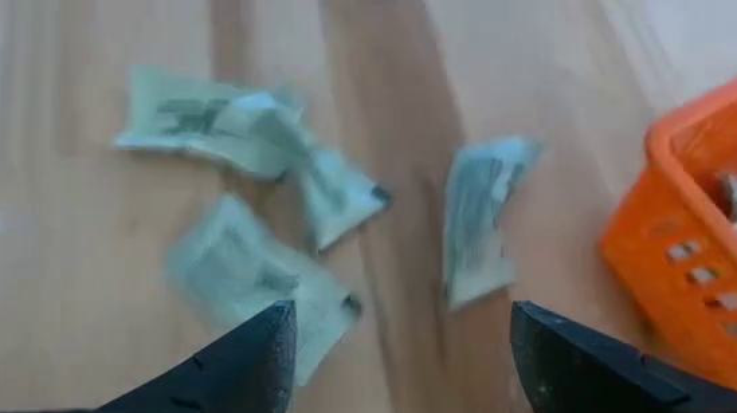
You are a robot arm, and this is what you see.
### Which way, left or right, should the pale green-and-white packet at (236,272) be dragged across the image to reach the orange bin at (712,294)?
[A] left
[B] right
[B]

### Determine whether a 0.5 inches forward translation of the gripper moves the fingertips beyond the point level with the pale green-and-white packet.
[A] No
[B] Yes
[A]

